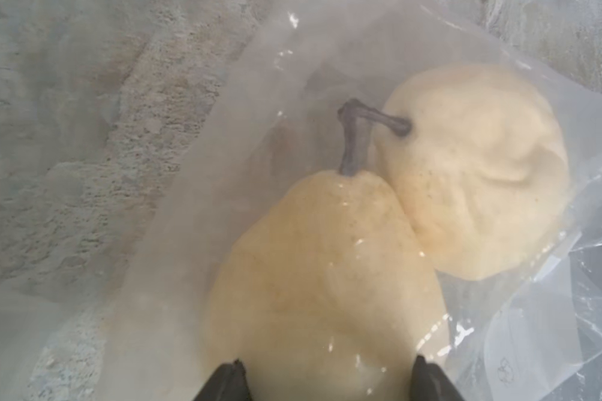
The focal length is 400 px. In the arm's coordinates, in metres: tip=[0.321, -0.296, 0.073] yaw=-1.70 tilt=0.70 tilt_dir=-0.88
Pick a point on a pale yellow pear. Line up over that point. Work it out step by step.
Pale yellow pear: pixel (318, 302)
Where the gripper would land: (331, 376)
Offset right in the picture: about -0.005 m
Offset up in the picture: about 0.018 m
Picture right, in the arm's axes = (cos(yaw), sin(yaw)) = (cos(-1.70), sin(-1.70)) = (-0.129, -0.992)
Picture up, in the arm's axes = (-sin(yaw), cos(yaw)) = (0.992, -0.129)
Move = offset right * picture right + offset up * picture up = -0.005 * (-0.129, -0.992) + 0.018 * (0.992, -0.129) = (0.019, 0.003) m
Goal = tip + move = (0.321, -0.296) + (0.019, 0.003) = (0.340, -0.293) m
Distance to move = sqrt(0.019^2 + 0.003^2) = 0.019 m
Lined up already (within 0.02 m)? 0.019 < 0.02, so yes
